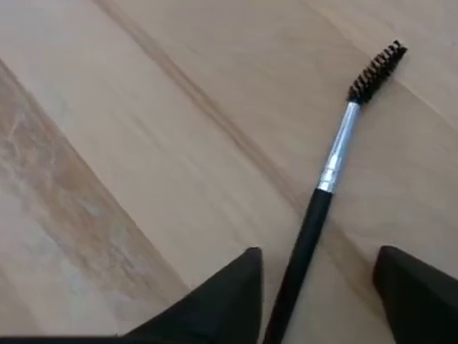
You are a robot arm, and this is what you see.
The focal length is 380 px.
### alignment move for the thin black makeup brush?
left 1.2 centimeters and down 2.0 centimeters

